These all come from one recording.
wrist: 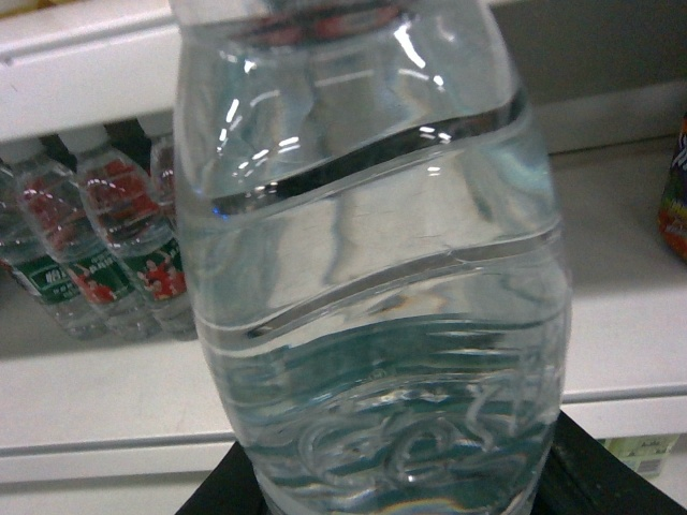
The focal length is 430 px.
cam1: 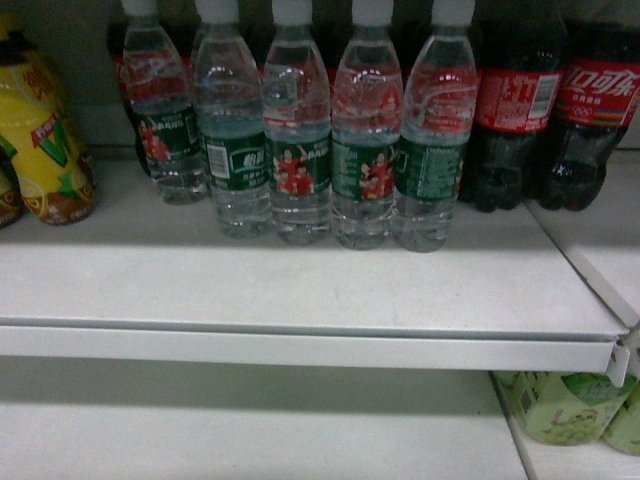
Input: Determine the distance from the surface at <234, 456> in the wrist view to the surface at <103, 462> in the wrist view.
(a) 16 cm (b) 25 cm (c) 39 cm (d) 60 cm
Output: (c)
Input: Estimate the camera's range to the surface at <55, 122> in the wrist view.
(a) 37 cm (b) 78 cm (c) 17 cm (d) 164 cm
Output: (c)
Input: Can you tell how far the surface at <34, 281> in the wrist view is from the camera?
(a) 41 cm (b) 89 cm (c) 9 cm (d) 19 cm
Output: (a)
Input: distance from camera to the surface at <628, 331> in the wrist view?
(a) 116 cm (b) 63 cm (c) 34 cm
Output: (c)
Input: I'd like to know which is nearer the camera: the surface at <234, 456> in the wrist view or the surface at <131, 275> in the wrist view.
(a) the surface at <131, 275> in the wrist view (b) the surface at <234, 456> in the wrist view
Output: (b)
